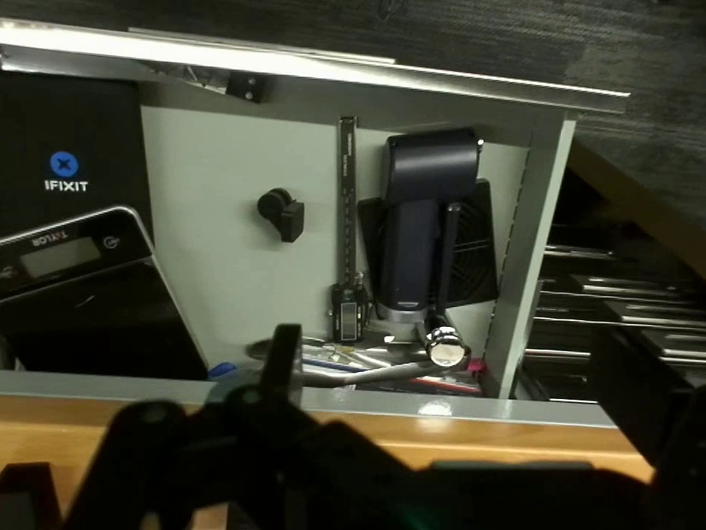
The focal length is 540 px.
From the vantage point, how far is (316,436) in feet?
0.308

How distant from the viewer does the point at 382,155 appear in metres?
0.500

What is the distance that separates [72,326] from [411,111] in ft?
1.192

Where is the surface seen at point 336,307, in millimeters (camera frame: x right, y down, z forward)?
(-17, 42, 539)

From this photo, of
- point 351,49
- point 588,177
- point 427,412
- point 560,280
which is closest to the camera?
point 427,412

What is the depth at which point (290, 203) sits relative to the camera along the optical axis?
0.491m

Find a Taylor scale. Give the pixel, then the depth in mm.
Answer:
(95,310), 485 mm

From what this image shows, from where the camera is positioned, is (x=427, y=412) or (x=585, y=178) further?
(x=585, y=178)

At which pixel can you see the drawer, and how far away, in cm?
[537, 251], 48.6 cm

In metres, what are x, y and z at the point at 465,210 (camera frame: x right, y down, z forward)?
(0.107, -0.051, 0.512)

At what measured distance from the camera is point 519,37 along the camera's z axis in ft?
4.046

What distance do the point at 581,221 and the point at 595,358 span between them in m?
1.126

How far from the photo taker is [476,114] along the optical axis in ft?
1.624

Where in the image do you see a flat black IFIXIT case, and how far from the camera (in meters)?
(49,107), 0.432 meters

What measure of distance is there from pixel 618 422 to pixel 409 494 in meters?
0.092

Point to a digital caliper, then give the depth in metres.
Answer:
(348,199), 0.506 metres

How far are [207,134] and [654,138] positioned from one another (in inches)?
48.33

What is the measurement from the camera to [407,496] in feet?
0.261

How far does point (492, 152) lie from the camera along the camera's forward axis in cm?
50.8

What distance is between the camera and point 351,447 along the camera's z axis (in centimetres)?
9.1
